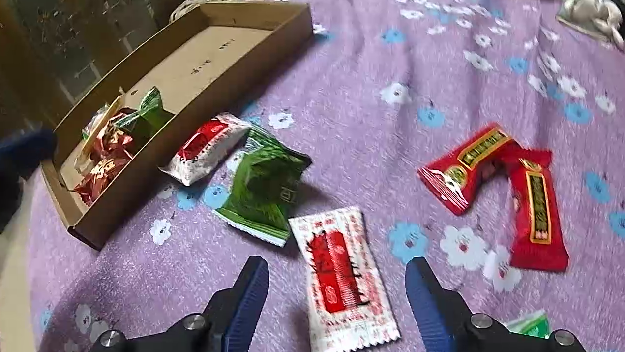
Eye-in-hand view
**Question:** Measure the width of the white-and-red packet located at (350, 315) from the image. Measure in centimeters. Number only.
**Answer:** 3.6

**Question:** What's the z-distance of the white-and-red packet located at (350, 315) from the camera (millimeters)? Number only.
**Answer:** 130

